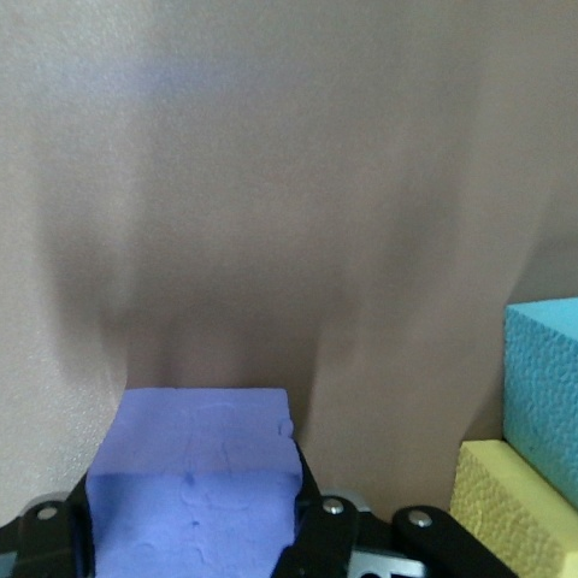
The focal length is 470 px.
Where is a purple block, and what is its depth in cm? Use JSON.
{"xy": [194, 482], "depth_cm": 11.4}
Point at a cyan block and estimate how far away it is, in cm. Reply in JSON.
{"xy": [560, 340], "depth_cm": 15.2}
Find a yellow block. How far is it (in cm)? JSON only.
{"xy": [503, 502], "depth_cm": 16.5}
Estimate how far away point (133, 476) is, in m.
0.114
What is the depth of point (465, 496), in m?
0.189
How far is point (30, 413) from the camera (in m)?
0.168
